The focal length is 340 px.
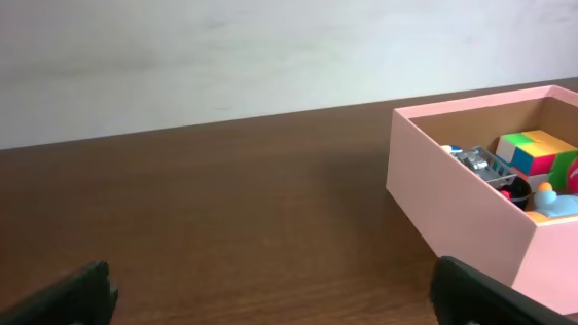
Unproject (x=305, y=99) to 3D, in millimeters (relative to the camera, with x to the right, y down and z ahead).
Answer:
(31, -118, 625)

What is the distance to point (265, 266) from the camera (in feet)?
1.046

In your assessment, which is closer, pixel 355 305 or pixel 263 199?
pixel 355 305

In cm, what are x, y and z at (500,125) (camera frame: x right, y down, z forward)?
(24.0, -4.2, 38.6)

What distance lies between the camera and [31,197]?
447 millimetres

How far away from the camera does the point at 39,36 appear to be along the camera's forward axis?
515 mm

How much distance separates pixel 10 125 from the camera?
1.889ft

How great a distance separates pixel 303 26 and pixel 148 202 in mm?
375

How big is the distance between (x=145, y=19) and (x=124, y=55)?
0.071 meters

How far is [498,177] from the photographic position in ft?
0.938

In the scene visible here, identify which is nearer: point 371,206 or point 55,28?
point 371,206

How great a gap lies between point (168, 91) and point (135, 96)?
0.194 feet

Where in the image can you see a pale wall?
(203, 44)

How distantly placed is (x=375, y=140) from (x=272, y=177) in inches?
7.00

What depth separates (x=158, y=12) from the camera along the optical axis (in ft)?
1.717

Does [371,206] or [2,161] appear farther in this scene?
[2,161]

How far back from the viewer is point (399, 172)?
1.216 feet

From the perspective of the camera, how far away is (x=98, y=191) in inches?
17.60
